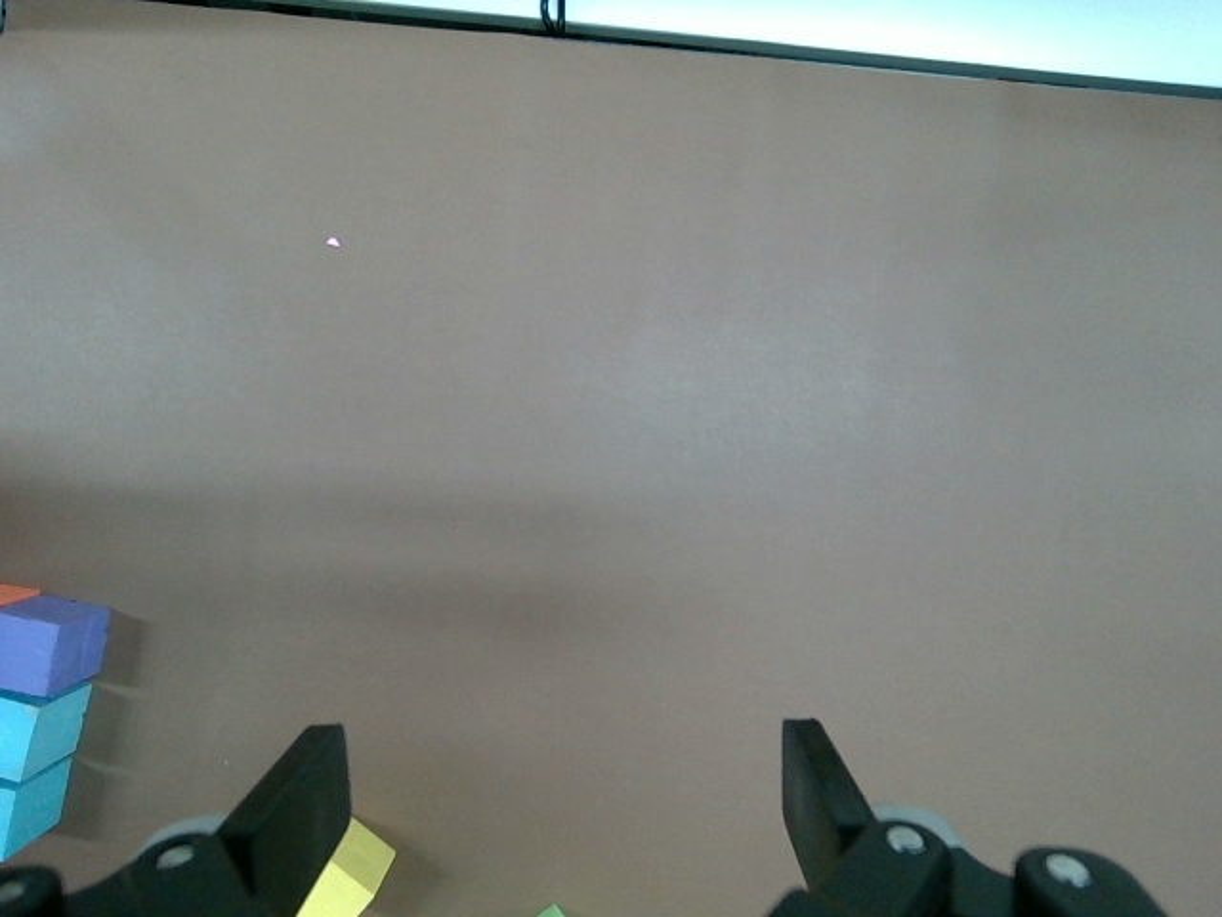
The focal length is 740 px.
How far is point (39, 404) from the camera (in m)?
0.62
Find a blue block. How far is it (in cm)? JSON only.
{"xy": [41, 730], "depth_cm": 57.9}
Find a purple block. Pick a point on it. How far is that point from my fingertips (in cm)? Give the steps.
Where the fingertips would meet: at (566, 730), depth ≈ 16.4 cm
Purple block: at (52, 639), depth ≈ 57.0 cm
Forward = object depth − fingertip depth = 57.0 − 16.4 = 40.6 cm
Right of the fingertips ≈ -42.8 cm
Down from the fingertips ≈ 7.9 cm
Total distance = √(forward² + right² + down²) = √(40.6² + (-42.8)² + 7.9²) = 59.5 cm
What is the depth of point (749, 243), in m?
0.61
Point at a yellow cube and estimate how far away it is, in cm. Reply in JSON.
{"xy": [350, 879], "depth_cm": 57.1}
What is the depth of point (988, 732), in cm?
62.2
